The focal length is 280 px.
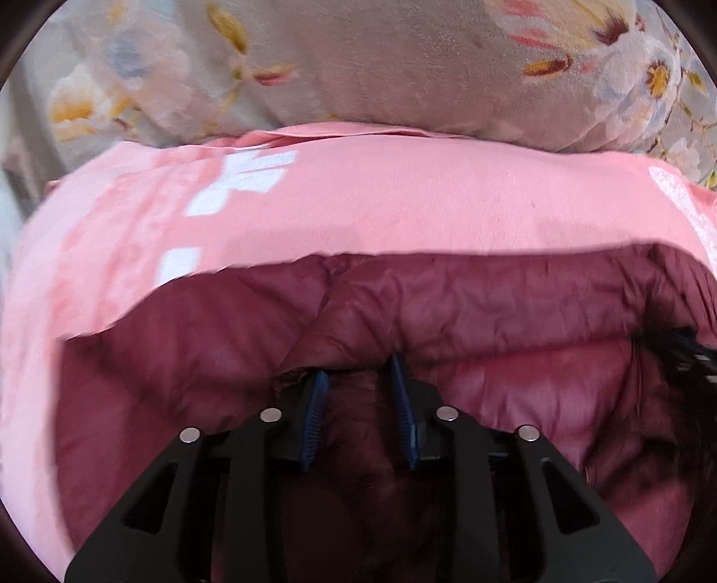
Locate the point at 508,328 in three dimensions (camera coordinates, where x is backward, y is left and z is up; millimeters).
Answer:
(-114, -70, -18)

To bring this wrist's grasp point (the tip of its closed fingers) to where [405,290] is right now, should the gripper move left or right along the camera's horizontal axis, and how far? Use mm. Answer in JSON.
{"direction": "right", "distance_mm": 21}

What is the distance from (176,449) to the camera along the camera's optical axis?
0.055 m

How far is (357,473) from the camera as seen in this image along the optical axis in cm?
8.1

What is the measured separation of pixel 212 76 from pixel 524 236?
0.327 m

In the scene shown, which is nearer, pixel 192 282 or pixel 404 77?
pixel 192 282

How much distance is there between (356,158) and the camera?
22.2 centimetres

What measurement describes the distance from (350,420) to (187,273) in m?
0.157

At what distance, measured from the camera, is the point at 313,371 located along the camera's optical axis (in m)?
0.099

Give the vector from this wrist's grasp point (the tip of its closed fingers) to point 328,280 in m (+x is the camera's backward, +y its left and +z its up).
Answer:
(-0.002, 0.014, 0.040)

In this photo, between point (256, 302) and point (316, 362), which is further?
point (256, 302)

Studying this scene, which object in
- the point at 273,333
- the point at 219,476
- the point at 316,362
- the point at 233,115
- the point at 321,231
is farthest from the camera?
the point at 233,115

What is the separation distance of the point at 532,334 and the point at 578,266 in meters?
0.058

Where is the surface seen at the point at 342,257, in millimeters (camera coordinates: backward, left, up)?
(-145, 9, 17)

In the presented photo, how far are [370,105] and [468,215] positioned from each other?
0.171 m

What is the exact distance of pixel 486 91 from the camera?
0.192m

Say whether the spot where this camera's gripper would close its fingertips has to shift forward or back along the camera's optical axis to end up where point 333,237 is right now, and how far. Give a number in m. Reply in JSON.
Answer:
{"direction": "forward", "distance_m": 0.041}

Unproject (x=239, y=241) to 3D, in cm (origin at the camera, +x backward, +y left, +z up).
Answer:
(-18.1, 8.4, 3.5)

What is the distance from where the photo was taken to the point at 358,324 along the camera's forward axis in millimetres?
110

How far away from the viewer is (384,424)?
0.310ft

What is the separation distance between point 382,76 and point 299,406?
0.272 meters

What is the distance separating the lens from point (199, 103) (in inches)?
8.82

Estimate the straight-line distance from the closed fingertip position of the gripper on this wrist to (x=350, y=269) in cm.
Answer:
4.5

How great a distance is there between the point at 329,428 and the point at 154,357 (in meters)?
0.093

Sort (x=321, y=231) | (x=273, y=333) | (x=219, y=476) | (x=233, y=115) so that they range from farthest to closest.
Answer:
1. (x=233, y=115)
2. (x=321, y=231)
3. (x=273, y=333)
4. (x=219, y=476)

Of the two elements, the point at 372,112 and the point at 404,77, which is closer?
the point at 404,77

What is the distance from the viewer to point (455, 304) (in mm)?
119
